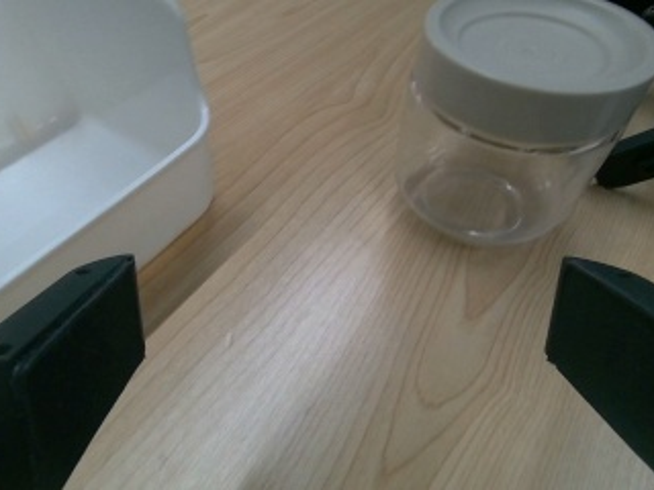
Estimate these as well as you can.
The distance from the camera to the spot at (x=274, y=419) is 15.8 centimeters.
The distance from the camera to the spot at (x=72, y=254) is 14.3 centimeters.
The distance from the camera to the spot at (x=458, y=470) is 15.0 centimeters.
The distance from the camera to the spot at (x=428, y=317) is 18.5 centimeters.
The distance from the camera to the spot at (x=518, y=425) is 15.9 centimeters.
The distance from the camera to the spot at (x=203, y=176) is 18.7 centimeters.
